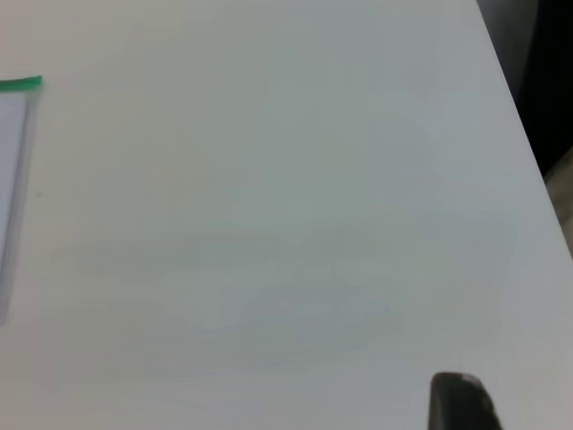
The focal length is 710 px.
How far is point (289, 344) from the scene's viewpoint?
500 mm

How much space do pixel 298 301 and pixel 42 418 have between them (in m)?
0.191

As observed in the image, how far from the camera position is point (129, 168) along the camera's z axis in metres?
0.584

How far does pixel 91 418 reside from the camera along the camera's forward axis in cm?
46.9

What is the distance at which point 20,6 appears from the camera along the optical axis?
0.689m

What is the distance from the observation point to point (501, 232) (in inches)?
21.84

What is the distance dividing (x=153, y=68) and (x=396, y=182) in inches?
9.67

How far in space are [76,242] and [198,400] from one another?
6.30 inches

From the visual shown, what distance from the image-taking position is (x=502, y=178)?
58.4 centimetres

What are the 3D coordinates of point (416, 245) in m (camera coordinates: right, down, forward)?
(0.100, 0.023, 0.547)

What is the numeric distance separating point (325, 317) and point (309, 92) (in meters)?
0.221

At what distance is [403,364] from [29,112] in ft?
1.242

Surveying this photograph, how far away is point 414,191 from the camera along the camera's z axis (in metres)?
0.575

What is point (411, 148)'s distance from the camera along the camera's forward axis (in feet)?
1.970

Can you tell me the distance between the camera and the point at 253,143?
601mm

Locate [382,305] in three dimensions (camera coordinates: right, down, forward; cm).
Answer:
(7.0, 6.7, 51.7)

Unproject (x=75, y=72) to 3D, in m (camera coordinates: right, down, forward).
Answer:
(-0.190, -0.128, 0.642)

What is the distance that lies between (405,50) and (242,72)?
15.4 centimetres
